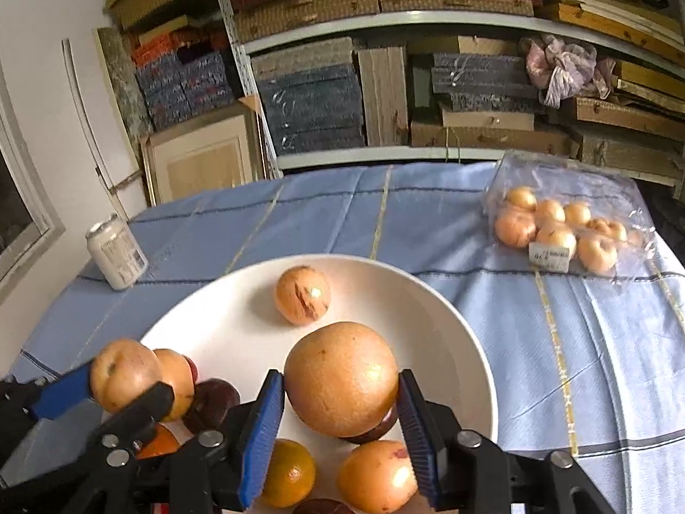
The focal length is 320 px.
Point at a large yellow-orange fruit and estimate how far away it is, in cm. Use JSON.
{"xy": [342, 371], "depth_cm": 10.5}
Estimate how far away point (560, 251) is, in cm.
22.5
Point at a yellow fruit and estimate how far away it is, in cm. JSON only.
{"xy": [290, 479], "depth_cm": 13.1}
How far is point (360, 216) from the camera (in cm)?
36.0
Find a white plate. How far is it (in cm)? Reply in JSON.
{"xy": [229, 326], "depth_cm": 25.2}
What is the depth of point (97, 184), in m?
1.046
